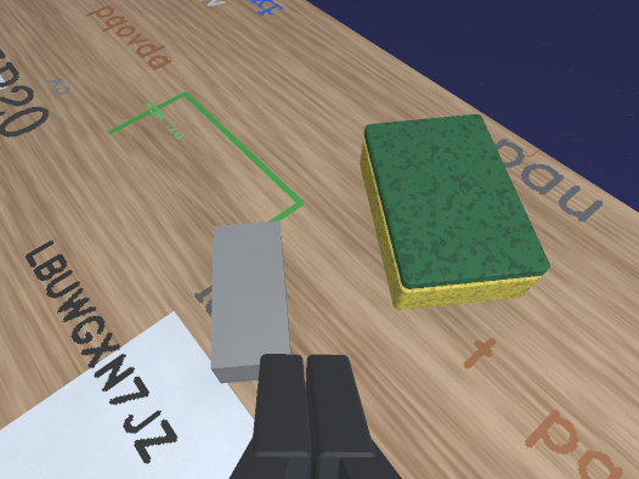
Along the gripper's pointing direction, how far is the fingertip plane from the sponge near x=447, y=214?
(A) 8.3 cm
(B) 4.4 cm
(A) 8.3 cm
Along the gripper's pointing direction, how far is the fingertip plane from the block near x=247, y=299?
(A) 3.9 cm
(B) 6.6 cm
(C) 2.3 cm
(B) 6.6 cm
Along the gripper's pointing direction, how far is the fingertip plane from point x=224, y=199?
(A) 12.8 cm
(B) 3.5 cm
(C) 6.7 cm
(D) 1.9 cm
(A) 12.8 cm
